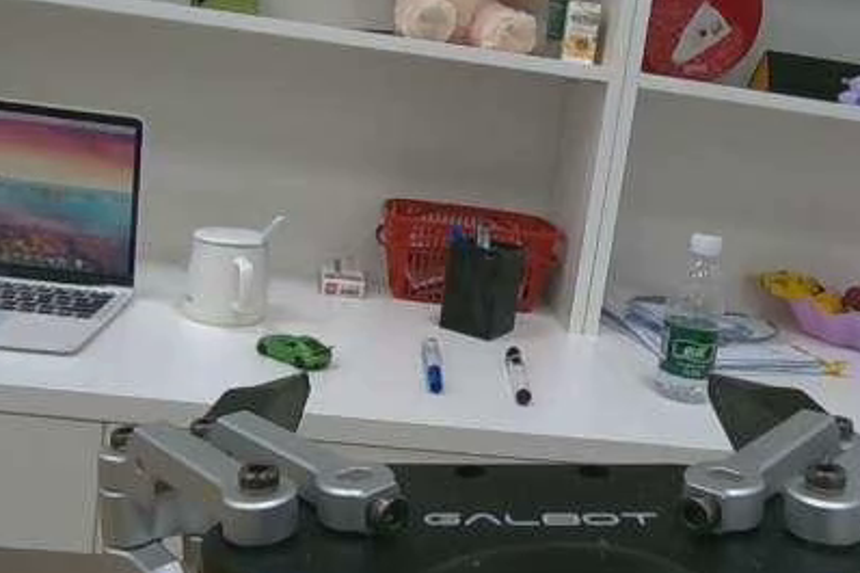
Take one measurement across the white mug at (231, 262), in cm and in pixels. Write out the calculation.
True size ≈ 10.6 cm
Edge pixels: (222, 326), (236, 229)
Size in the image = sqrt((236 - 222)^2 + (326 - 229)^2) = 98 px
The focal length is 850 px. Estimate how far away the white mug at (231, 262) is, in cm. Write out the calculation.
Distance = focal length * true size / size in the image = 850 * 10.6 / 98 = 91.9 cm
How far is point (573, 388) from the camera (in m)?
0.898
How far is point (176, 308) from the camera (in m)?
0.970
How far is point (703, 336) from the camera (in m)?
0.871
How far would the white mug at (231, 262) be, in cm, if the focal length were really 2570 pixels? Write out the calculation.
Distance = focal length * true size / size in the image = 2570 * 10.6 / 98 = 278.0 cm
